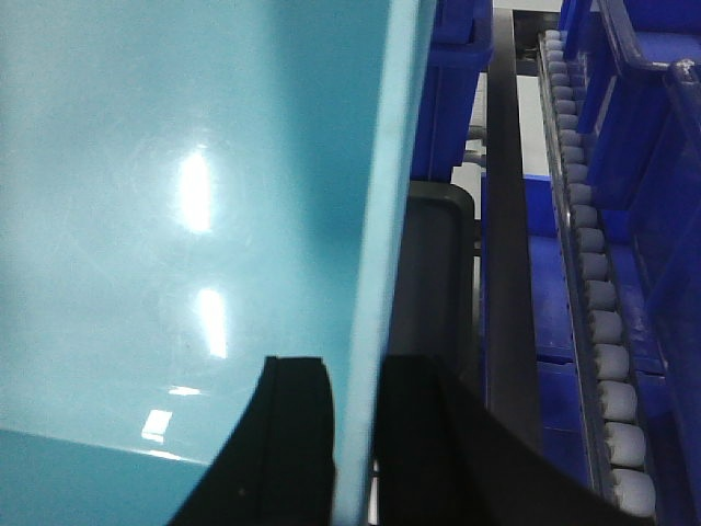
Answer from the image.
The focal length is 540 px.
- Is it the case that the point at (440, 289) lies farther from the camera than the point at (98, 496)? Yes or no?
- Yes.
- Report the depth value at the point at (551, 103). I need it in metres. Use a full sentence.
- The distance from the camera to the point at (551, 103) is 0.737 m.
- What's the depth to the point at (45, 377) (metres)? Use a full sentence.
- The range from the camera to the point at (45, 377) is 0.212 m.
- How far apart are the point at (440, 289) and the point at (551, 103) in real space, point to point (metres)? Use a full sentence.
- The point at (440, 289) and the point at (551, 103) are 0.407 m apart.
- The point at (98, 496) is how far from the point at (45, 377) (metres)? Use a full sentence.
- The segment joining the point at (45, 377) and the point at (98, 496) has a length of 0.050 m.
